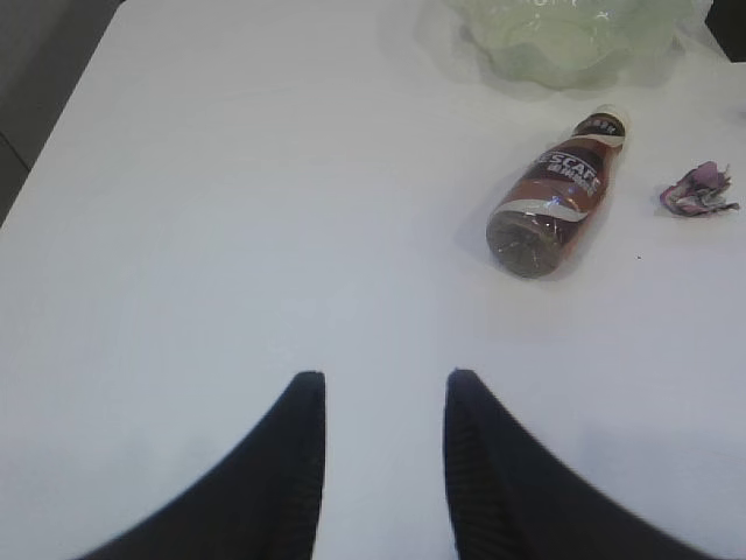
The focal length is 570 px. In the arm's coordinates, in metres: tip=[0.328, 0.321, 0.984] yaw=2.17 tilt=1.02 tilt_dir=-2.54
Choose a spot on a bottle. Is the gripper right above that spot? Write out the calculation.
Bottle: pixel (534, 226)
Spot straight below the gripper: below the picture
Error right in the picture ≈ 0.098 m
Error up in the picture ≈ 0.193 m
Picture right, in the arm's axes = (cos(yaw), sin(yaw)) = (cos(2.17), sin(2.17)) = (-0.564, 0.826)
Picture up, in the arm's axes = (-sin(yaw), cos(yaw)) = (-0.826, -0.564)
Move = error right × picture right + error up × picture up = 0.098 × (-0.564, 0.826) + 0.193 × (-0.826, -0.564) = (-0.215, -0.028) m
Goal = tip + move = (0.328, 0.321) + (-0.215, -0.028) = (0.113, 0.293) m
Length of the move = √((-0.215)² + (-0.028)²) = 0.217 m
Lined up (within 0.02 m)? 0.217 ≥ 0.02, so no
